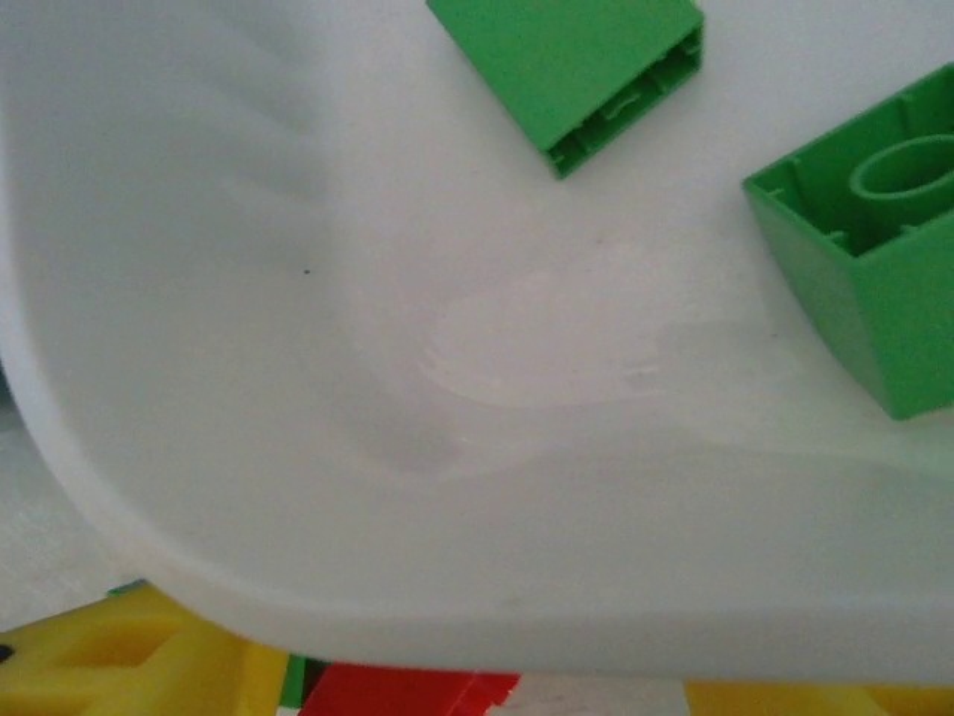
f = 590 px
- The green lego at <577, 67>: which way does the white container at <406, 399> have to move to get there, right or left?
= right
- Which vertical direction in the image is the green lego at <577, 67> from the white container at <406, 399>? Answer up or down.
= up
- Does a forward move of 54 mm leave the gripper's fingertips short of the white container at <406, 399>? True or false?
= False
